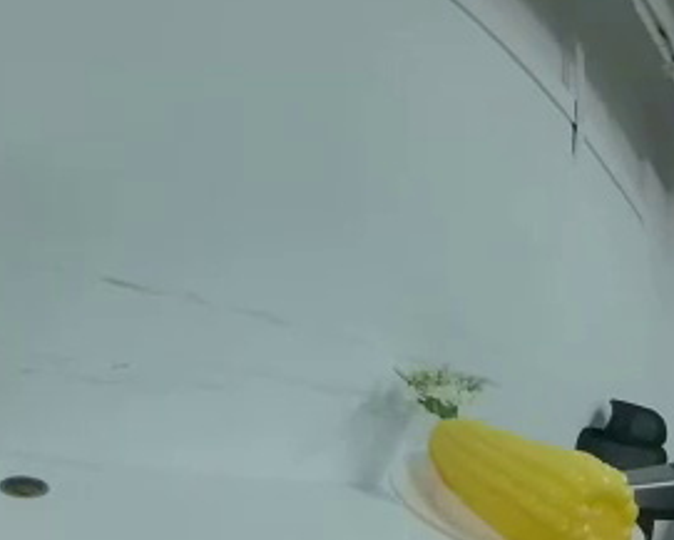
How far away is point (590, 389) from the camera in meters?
1.398

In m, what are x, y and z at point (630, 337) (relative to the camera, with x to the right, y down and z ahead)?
(1.534, 0.263, 1.676)

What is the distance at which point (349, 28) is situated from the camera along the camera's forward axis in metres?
0.904

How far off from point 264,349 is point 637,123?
8.673ft

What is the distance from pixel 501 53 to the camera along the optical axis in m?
1.240

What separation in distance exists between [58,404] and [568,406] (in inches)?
63.92

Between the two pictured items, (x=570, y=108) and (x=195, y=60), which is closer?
(x=195, y=60)

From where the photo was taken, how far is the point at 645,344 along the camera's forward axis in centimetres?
182.3

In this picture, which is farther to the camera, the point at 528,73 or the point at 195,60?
the point at 528,73

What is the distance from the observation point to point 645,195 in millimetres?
1956

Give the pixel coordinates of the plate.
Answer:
[473,531]

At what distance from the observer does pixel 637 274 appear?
69.92 inches

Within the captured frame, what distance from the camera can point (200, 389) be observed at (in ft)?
2.065

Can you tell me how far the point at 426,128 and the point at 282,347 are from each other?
67.8 cm

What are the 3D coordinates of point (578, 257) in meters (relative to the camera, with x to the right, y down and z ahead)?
(0.942, -0.090, 1.376)

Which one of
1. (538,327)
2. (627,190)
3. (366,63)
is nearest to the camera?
(366,63)

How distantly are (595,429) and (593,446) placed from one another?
0.082 metres

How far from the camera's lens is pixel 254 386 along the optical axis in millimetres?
682
